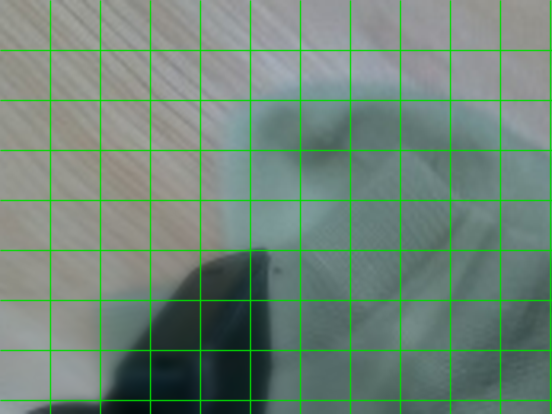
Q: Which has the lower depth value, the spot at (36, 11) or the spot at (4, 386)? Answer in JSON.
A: {"value": "spot at (4, 386)"}
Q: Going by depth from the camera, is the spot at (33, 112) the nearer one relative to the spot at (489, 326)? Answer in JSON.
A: {"value": false}
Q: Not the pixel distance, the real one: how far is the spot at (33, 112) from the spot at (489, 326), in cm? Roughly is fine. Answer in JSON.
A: {"value_cm": 10}
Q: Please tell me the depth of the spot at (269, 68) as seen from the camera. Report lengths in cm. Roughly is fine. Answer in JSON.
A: {"value_cm": 15}
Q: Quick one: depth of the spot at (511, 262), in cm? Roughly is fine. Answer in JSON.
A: {"value_cm": 11}
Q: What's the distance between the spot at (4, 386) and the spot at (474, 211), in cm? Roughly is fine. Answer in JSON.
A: {"value_cm": 9}
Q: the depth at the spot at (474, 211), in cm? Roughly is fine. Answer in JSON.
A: {"value_cm": 12}
